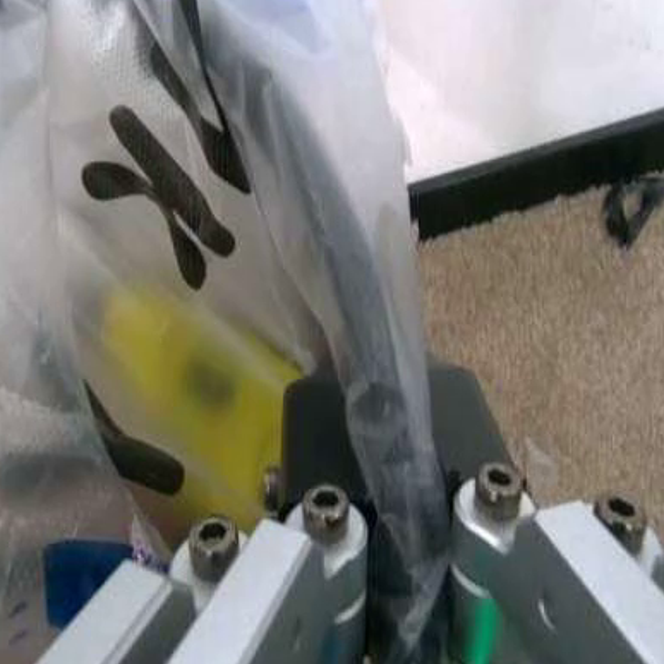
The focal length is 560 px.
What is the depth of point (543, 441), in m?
0.417
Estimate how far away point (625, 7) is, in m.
0.421
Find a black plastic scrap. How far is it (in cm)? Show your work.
Pixel: (647, 189)
Opposite edges: (609, 232), (651, 176)
Size in the image = √((651 - 609)² + (232 - 176)²) = 70 px
Real size ≈ 6.4 cm
Distance from the camera = focal length · real size / size in the image = 560 · 6.4 / 70 = 51.2 cm
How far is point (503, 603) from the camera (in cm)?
8.9
